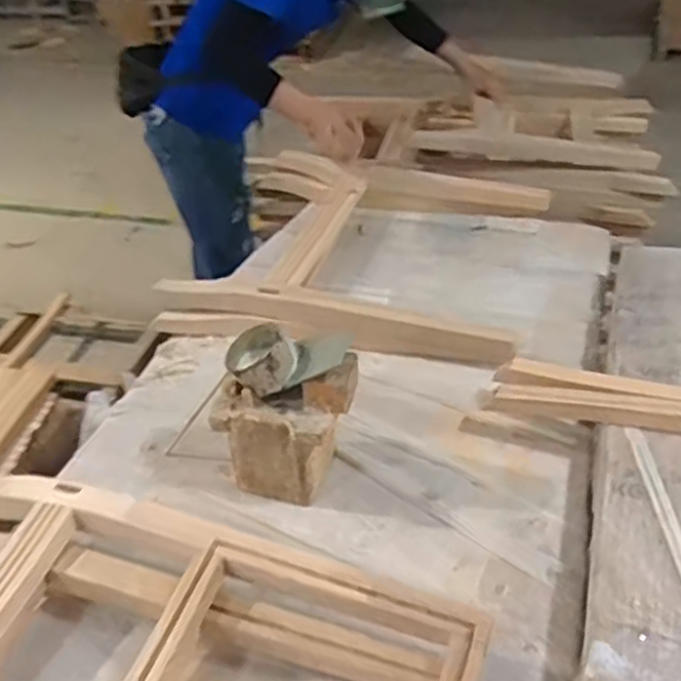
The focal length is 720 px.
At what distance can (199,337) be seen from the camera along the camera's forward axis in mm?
1233

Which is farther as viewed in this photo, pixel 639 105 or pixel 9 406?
pixel 639 105

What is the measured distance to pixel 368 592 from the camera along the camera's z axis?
2.389ft

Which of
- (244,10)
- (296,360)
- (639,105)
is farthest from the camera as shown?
(639,105)

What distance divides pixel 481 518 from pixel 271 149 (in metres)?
1.234

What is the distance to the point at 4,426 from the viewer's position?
170.4cm

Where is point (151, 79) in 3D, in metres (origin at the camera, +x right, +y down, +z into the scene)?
(-0.410, -0.565, 1.567)

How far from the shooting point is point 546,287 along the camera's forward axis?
1.306 m

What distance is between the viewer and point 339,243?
57.42 inches

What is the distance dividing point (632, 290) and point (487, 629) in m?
0.681

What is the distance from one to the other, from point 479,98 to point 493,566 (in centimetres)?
143.1

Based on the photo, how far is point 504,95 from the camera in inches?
80.98

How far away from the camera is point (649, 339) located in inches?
41.26

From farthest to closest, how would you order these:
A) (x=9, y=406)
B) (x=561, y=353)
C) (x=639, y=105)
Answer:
(x=639, y=105) > (x=9, y=406) > (x=561, y=353)

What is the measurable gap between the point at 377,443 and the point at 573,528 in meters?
0.287

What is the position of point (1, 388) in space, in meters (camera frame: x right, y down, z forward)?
(-0.844, 0.119, 1.802)

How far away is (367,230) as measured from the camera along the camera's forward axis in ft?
4.951

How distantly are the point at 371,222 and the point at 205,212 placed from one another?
42.2cm

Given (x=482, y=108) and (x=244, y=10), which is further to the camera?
(x=482, y=108)

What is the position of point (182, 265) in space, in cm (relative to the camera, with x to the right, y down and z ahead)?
(-61.3, -29.2, 280.1)

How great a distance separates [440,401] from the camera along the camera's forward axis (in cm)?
105.7

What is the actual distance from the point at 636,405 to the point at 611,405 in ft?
0.094

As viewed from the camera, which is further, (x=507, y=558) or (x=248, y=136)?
(x=248, y=136)
